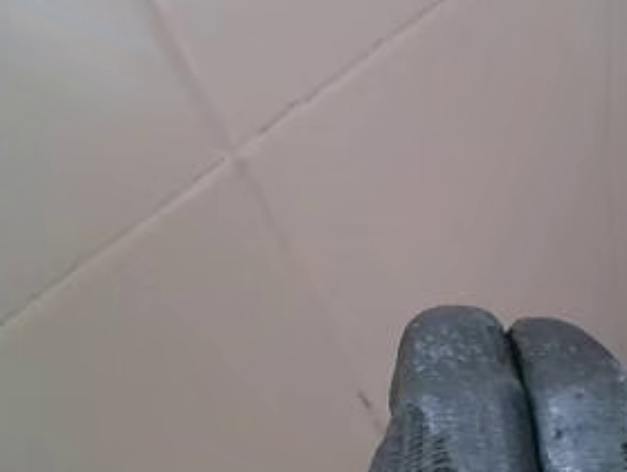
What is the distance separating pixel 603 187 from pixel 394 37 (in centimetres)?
13.5

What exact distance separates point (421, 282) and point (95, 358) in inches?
4.45

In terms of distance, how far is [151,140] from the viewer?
0.732 ft

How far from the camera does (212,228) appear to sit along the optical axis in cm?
24.4

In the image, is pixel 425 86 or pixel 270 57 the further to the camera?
pixel 425 86

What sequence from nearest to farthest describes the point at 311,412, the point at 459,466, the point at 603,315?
1. the point at 459,466
2. the point at 311,412
3. the point at 603,315

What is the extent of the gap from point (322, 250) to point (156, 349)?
0.056 m

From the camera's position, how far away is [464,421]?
6.6cm

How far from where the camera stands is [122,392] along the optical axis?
246mm

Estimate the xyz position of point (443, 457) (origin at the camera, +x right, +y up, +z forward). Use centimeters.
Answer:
(0.9, -1.6, 6.4)

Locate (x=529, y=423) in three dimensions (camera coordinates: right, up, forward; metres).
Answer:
(0.017, -0.014, 0.069)

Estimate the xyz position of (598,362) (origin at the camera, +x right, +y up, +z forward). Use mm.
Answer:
(24, -11, 73)

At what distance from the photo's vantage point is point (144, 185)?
0.744ft

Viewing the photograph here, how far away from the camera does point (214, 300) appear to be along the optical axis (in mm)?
254

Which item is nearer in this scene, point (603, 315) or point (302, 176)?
point (302, 176)

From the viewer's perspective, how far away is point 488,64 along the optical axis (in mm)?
286

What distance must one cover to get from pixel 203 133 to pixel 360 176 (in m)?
0.057

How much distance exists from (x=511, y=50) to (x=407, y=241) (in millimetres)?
70

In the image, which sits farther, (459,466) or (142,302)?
(142,302)

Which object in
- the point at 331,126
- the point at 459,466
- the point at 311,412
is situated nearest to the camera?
the point at 459,466

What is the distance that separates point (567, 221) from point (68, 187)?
0.199m

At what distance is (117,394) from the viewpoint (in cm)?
24.5

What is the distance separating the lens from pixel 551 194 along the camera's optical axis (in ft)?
1.087
